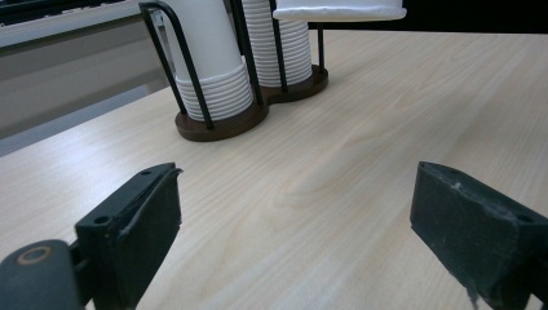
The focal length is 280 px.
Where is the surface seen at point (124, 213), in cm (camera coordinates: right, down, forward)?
(-3.5, 1.4, 6.5)

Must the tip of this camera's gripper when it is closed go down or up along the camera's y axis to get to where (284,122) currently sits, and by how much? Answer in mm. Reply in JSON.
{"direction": "up", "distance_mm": 42}

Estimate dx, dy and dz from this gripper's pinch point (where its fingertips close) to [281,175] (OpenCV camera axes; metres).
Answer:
(-0.004, 0.008, 0.110)

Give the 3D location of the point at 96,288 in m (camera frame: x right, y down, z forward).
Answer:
(-0.039, 0.029, 0.060)

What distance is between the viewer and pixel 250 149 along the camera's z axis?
26.2 cm

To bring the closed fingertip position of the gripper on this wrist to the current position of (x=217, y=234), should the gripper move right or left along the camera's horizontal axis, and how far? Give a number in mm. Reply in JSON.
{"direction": "left", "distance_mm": 46}

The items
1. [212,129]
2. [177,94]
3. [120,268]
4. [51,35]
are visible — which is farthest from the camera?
[51,35]

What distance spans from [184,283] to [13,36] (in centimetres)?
146.2

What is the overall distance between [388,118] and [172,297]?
23.1 centimetres

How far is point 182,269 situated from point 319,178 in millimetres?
112

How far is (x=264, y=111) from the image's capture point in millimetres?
304

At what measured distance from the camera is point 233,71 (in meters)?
0.277

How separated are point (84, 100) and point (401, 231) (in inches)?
62.61

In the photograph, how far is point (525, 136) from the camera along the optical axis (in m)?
0.216

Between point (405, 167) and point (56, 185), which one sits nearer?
point (405, 167)

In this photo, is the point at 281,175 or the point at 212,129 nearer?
the point at 281,175

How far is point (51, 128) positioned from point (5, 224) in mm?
1808

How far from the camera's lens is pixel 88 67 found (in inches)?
52.02

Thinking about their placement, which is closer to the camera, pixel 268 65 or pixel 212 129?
pixel 212 129

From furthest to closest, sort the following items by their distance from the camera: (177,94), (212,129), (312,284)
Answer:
(177,94)
(212,129)
(312,284)

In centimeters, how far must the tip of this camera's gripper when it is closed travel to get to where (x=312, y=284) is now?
6.7

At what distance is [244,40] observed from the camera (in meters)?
0.275

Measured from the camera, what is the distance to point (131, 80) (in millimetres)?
1469

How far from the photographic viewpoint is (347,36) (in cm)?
53.3

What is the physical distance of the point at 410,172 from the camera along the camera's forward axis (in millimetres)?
202

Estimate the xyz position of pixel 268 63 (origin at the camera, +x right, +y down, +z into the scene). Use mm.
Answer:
(-7, -107, 327)

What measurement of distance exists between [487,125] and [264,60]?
0.229m
